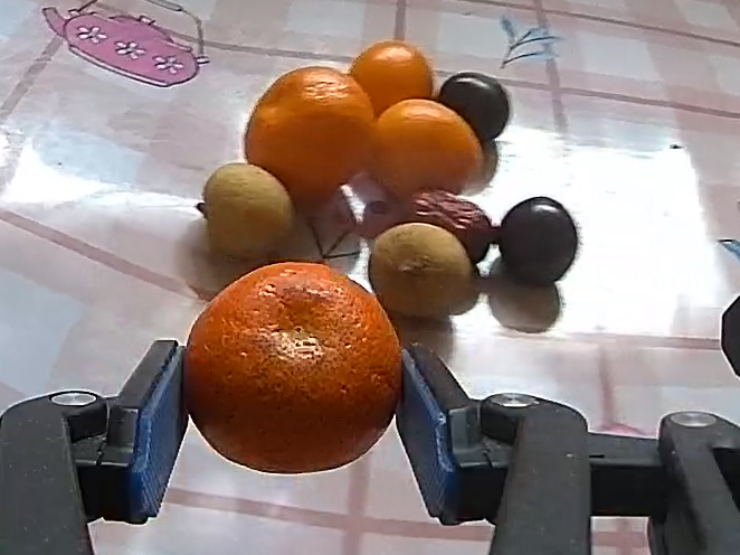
Find a mandarin and give the pixel. Answer: (293,366)
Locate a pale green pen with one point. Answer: Not in view.
